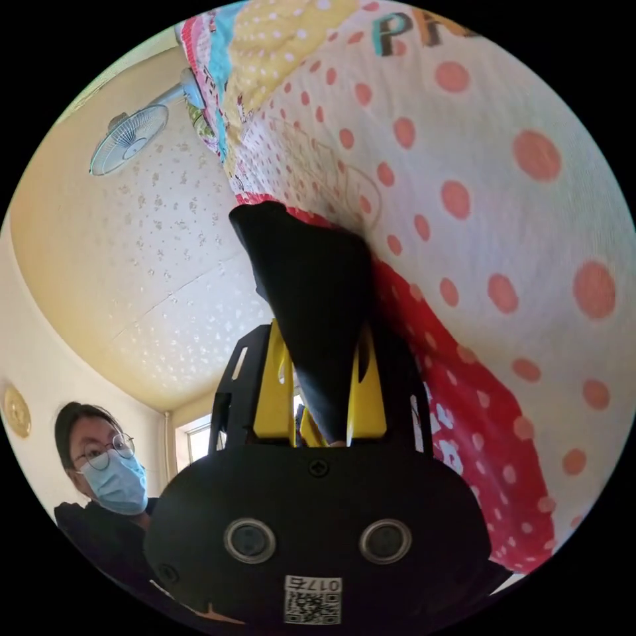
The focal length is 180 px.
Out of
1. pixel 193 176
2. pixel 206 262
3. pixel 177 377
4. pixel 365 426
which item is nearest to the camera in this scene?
pixel 365 426

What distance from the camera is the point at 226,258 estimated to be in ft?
3.890

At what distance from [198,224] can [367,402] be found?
137.4cm

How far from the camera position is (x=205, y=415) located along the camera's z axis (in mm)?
1808

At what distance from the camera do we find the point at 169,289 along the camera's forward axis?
3.648 ft

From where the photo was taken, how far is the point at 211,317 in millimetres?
1421

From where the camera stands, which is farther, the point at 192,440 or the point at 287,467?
the point at 192,440

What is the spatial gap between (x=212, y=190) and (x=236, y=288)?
746mm

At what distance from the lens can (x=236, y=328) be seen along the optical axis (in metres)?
1.602

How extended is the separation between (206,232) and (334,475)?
138.5cm

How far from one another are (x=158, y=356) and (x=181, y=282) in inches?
33.03

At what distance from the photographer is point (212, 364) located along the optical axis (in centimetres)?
173.5

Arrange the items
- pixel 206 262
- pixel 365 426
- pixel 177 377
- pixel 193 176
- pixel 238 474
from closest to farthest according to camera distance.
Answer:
1. pixel 238 474
2. pixel 365 426
3. pixel 193 176
4. pixel 206 262
5. pixel 177 377

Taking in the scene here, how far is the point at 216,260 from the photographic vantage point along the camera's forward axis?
1163 millimetres

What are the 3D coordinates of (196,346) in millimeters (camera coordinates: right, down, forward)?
(-1136, 208, 1518)

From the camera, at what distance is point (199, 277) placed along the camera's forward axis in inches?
46.33

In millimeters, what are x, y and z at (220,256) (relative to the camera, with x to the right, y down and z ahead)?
(-683, -474, 1160)

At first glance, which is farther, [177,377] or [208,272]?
[177,377]

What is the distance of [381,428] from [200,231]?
138.5 cm

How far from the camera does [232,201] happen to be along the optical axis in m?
0.965

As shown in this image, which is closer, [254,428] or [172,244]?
[254,428]

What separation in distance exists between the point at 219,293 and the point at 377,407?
1.518 meters

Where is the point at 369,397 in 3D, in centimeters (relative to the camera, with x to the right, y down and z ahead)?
(2.1, 3.0, 7.0)
